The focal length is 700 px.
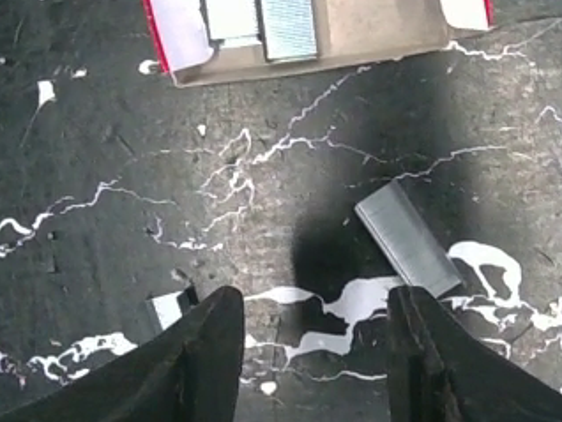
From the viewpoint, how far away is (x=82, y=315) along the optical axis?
19.9 cm

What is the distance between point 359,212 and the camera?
179mm

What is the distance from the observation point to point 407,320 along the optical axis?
0.401ft

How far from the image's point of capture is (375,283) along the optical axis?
0.181 meters

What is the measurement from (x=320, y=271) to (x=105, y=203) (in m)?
0.061

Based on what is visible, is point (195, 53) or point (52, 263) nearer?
point (195, 53)

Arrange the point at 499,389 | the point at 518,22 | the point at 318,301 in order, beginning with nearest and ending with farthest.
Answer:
the point at 499,389 → the point at 518,22 → the point at 318,301

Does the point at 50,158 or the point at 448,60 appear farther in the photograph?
the point at 50,158

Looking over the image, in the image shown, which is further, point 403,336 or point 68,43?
point 68,43

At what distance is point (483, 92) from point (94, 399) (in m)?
0.122

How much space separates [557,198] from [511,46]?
0.039m

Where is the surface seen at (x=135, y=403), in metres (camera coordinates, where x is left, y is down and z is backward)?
(0.017, 0.023, -0.083)

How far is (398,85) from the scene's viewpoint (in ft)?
0.564

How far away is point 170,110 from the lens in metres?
0.184

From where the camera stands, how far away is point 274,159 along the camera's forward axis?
181mm

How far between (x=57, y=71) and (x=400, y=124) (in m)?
0.091

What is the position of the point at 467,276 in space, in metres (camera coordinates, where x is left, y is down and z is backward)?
(-0.048, 0.017, -0.176)

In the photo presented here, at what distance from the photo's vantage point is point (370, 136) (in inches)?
6.90

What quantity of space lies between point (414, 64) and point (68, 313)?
116mm

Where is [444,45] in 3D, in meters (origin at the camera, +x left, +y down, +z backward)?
(-0.040, -0.040, -0.165)

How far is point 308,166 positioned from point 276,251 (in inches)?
0.95

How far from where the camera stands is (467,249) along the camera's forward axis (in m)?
0.175

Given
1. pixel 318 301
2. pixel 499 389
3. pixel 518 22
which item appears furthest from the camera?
pixel 318 301
